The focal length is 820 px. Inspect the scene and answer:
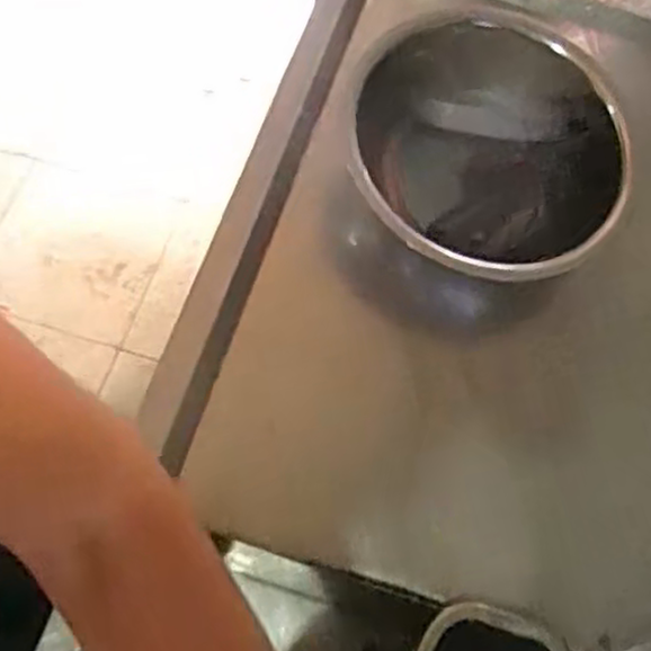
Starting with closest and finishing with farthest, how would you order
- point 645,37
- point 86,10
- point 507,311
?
point 507,311, point 645,37, point 86,10

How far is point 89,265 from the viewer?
144.6cm

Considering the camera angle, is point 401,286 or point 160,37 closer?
point 401,286

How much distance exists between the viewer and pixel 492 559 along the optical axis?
2.103ft

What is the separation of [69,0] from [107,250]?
61.5 cm

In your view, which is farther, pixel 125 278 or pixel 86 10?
pixel 86 10

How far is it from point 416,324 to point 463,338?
0.039 meters

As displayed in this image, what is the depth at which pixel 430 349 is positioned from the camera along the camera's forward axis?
659mm

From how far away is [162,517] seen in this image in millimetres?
298

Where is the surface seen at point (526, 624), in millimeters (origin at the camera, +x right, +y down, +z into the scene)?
(123, 179, 515)

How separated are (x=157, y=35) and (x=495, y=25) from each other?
128.2 cm

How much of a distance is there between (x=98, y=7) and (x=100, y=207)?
513mm

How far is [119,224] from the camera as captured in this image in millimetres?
1485

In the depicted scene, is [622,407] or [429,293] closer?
[429,293]

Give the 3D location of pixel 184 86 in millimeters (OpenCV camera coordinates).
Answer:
(-301, -515, 1709)

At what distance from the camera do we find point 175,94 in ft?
5.610

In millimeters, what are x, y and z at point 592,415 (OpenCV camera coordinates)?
(242, 78, 743)

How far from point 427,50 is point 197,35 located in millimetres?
1228

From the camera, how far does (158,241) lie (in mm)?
1474

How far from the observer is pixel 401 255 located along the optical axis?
0.652m

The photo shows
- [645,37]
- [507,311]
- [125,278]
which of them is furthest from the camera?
[125,278]

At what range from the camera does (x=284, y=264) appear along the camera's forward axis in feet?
2.155
